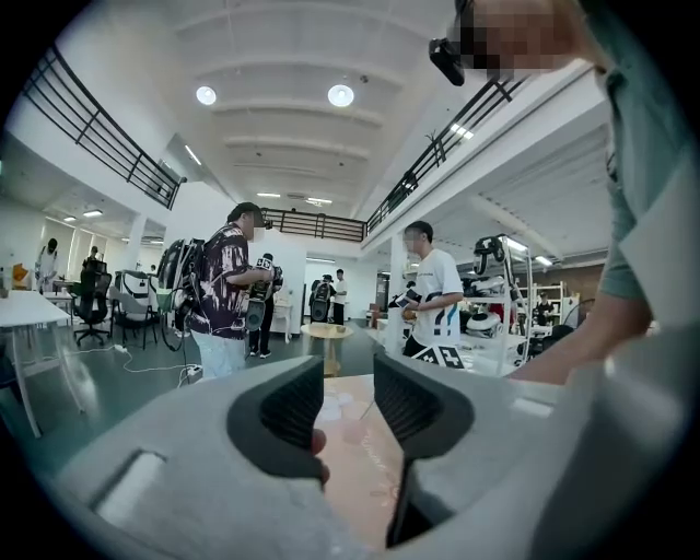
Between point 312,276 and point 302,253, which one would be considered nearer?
point 302,253

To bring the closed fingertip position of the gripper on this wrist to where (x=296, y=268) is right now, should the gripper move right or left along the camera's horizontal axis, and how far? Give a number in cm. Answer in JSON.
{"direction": "left", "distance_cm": 119.6}

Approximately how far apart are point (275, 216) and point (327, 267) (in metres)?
2.424

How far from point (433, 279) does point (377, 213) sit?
4.239 m

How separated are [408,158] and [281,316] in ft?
16.462

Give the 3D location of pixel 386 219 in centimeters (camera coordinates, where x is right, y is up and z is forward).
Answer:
(79.2, 130.9, 349.0)

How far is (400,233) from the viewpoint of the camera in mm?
3140

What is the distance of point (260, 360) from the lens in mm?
2150

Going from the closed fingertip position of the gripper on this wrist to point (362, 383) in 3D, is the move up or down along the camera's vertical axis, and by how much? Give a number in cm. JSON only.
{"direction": "down", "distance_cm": 42.5}

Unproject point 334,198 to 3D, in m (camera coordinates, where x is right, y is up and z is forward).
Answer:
(-0.771, 3.686, 7.148)

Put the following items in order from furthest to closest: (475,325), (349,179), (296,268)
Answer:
(349,179) → (296,268) → (475,325)

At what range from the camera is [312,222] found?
5173 mm

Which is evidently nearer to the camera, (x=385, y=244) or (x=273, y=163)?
(x=385, y=244)

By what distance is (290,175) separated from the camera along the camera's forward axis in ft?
18.930

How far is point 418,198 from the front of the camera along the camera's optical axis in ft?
7.601

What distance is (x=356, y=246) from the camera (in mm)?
5450

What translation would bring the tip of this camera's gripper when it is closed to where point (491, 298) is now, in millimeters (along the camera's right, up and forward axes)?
(1346, -138, 1190)

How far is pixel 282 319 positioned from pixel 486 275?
11.414 ft

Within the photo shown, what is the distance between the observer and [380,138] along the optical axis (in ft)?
13.814

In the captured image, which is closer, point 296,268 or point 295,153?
point 296,268

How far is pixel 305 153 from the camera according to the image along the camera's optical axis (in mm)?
4822

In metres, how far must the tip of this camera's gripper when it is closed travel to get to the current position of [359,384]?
0.700

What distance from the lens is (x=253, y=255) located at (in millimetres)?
3021

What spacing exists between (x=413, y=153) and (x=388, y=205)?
156.2cm

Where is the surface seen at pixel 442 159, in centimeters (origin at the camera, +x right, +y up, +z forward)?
(141.4, 184.5, 202.8)

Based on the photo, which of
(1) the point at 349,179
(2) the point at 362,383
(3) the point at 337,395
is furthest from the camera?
(1) the point at 349,179

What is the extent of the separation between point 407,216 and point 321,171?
4722 mm
